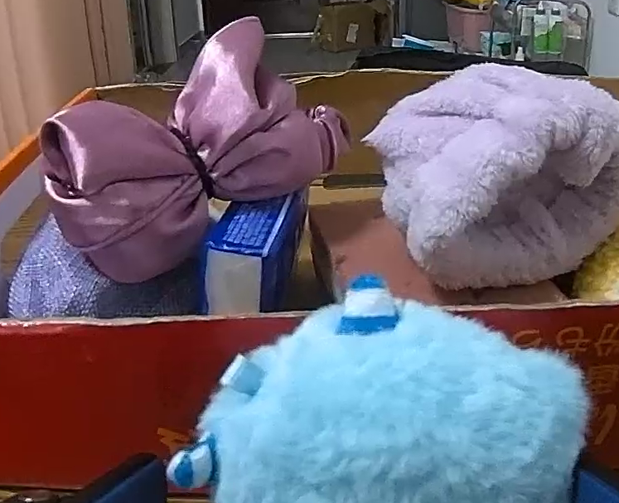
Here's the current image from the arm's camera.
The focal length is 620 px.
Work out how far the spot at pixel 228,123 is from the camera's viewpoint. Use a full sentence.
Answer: Measured from the camera, the spot at pixel 228,123 is 7.9 in away.
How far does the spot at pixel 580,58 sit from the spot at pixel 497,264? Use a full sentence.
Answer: As the crow flies, the spot at pixel 497,264 to the spot at pixel 580,58 is 74.3 in.
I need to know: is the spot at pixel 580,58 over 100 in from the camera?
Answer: No.
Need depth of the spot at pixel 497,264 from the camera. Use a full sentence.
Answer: From where the picture was taken, the spot at pixel 497,264 is about 7.6 in away.
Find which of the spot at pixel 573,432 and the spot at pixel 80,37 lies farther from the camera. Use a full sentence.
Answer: Of the two, the spot at pixel 573,432 and the spot at pixel 80,37, the farther is the spot at pixel 80,37.
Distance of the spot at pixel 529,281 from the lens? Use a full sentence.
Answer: The spot at pixel 529,281 appears at a camera distance of 7.9 in.
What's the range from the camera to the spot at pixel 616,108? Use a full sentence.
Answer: Along the camera's viewing axis, the spot at pixel 616,108 is 6.9 in out.
